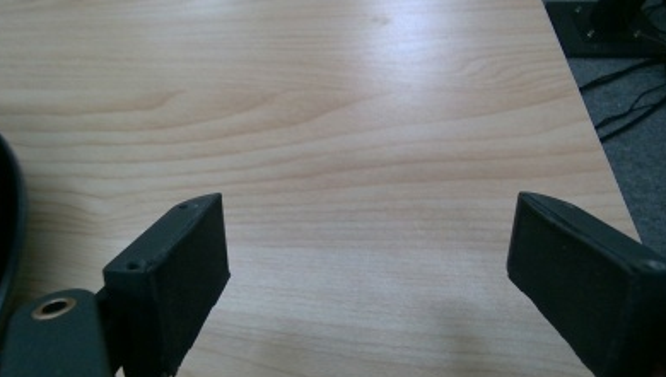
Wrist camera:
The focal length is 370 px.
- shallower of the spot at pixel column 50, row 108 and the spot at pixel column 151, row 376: the spot at pixel column 151, row 376
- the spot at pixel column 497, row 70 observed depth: 18.6 cm
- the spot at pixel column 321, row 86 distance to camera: 18.9 cm
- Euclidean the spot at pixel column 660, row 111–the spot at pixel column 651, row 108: 2.2 cm
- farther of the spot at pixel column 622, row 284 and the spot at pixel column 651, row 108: the spot at pixel column 651, row 108
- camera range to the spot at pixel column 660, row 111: 104.4 cm
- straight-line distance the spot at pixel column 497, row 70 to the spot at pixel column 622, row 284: 15.0 cm
